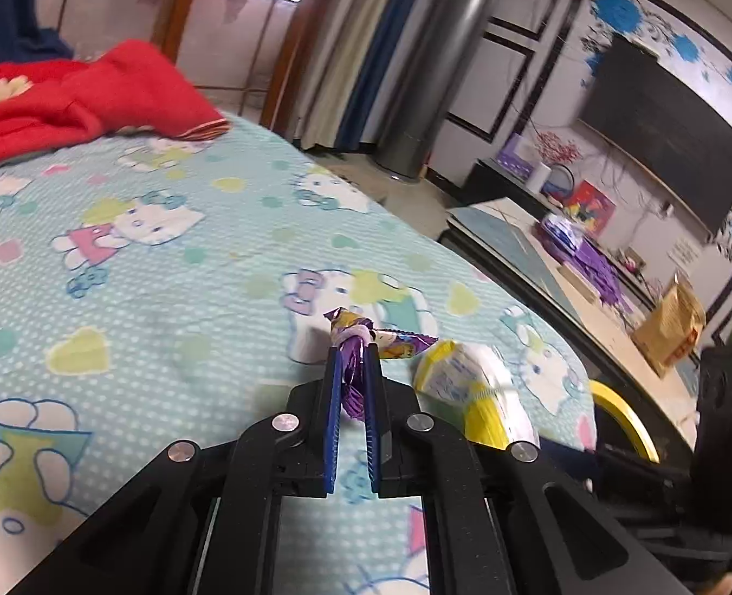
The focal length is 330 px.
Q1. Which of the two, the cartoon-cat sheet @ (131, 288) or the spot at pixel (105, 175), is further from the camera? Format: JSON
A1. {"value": "spot at pixel (105, 175)"}

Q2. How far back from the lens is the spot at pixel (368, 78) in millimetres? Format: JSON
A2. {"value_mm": 1727}

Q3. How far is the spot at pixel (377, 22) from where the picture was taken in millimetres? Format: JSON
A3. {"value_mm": 1435}

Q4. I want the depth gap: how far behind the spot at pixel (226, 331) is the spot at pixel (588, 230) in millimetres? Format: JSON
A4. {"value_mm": 1614}

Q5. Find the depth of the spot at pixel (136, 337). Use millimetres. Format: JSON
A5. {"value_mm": 143}

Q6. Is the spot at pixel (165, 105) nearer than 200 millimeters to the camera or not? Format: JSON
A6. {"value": false}

